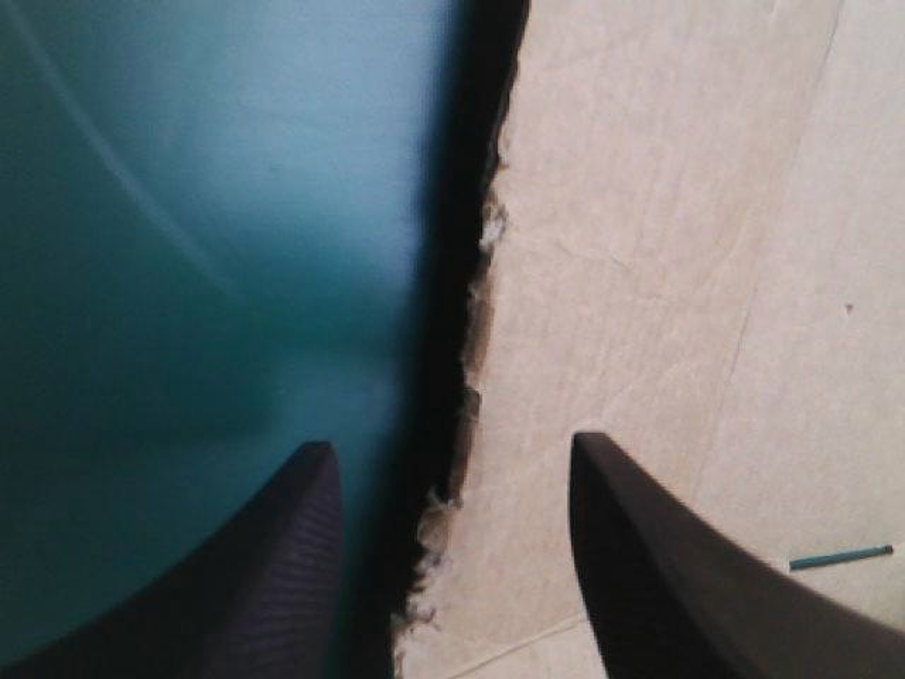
Tell me how far into the scene the thin slit at pixel (x=842, y=558) sits, measured from the camera. -> 25.9 centimetres
From the wrist cam's point of view, where is the thin slit at pixel (x=842, y=558) relative to the gripper's aim, horizontally and vertically? -> right by 14.4 centimetres, down by 10.7 centimetres
